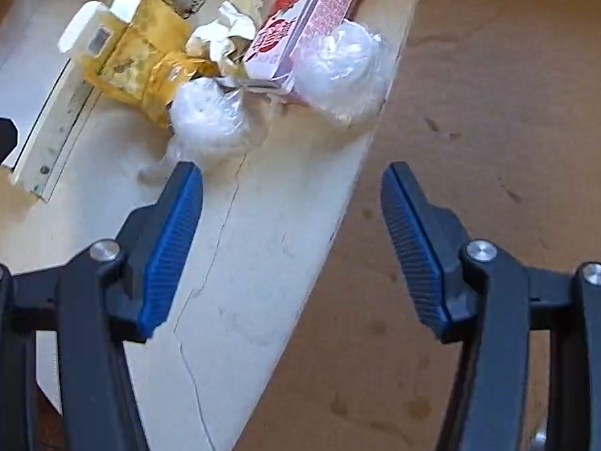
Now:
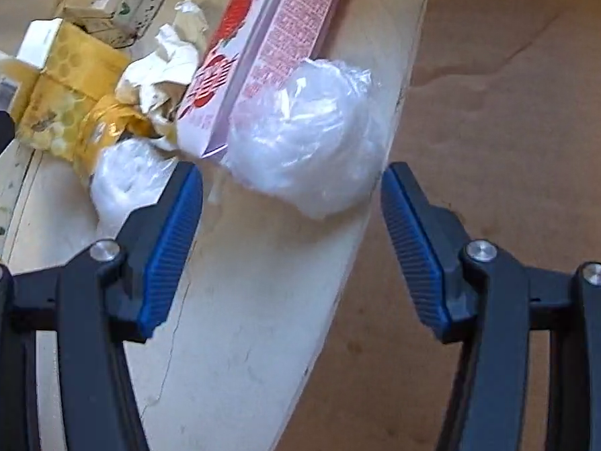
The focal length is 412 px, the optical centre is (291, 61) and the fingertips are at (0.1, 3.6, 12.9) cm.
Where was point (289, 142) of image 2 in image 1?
[335, 66]
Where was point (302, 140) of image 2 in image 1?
[342, 65]
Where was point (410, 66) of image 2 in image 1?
[406, 35]
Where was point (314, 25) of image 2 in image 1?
[344, 5]
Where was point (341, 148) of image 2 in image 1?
[362, 77]
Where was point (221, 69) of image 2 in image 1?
[282, 27]
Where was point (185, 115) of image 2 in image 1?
[252, 58]
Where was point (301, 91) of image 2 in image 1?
[341, 38]
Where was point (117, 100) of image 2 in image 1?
[185, 53]
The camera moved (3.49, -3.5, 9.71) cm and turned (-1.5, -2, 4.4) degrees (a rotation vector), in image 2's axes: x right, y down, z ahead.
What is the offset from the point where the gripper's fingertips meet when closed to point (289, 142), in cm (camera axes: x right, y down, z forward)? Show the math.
Match in image 1: (335, 66)
Lens distortion: small
Corrected for the turn = (335, 66) rotated by (1.5, 2, -4.4) degrees = (349, 51)
Shift in y = 51 - 142 = -91 px
Pixels from centre = 51 - 61 = -10 px
Depth = (focal length × move down - pixels from centre × move ahead) / shift = (412 × (-3.5) - (-10) × 9.71) / (-91) = (-1442 - (-97.1)) / (-91) = -1344.9 / (-91) = 14.8 cm
Right of the camera = (x - centre x) × depth / focal length = (289 - 291) × 14.8 / 412 = -0.1 cm
Down from the camera = (y - centre y) × depth / focal length = (142 - 61) × 14.8 / 412 = 2.9 cm
From the fingertips = (right, down, depth) - fingertips = (-0.1, 2.9, 14.8) - (0.1, 3.6, 12.9) = (-0.2, -0.7, 1.9) cm
Between the fingers? no
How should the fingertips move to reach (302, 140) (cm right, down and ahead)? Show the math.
Match in image 1: (342, 65)
Lens distortion: small
Corrected for the turn = (342, 65) rotated by (1.5, 2, -4.4) degrees = (356, 50)
Shift in y = 50 - 140 = -90 px
Pixels from centre = 50 - 61 = -11 px
Depth = (focal length × move down - pixels from centre × move ahead) / shift = (412 × (-3.5) - (-11) × 9.71) / (-90) = (-1442 - (-106.81)) / (-90) = -1335.19 / (-90) = 14.8 cm
Right of the camera = (x - centre x) × depth / focal length = (302 - 291) × 14.8 / 412 = 0.4 cm
Down from the camera = (y - centre y) × depth / focal length = (140 - 61) × 14.8 / 412 = 2.8 cm
From the fingertips = (right, down, depth) - fingertips = (0.4, 2.8, 14.8) - (0.1, 3.6, 12.9) = (0.3, -0.8, 1.9) cm
Between the fingers? no
